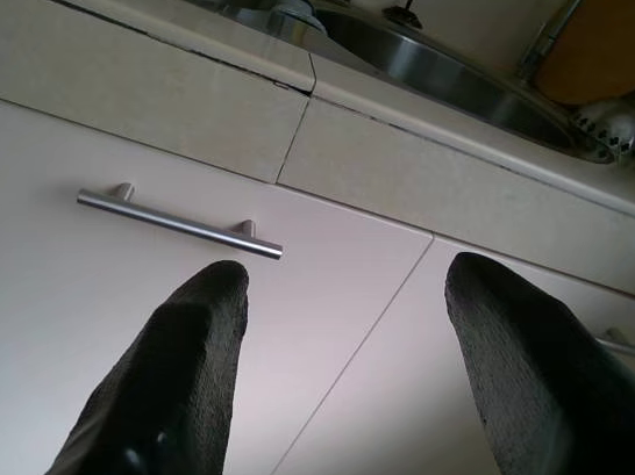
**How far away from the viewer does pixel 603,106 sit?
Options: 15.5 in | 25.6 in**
25.6 in

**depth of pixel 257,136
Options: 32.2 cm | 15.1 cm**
32.2 cm

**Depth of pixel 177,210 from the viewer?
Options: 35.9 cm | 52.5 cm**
35.9 cm

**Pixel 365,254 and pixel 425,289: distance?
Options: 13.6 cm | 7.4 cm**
7.4 cm

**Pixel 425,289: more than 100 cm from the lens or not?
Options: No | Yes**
No

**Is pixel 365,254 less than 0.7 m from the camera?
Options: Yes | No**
Yes

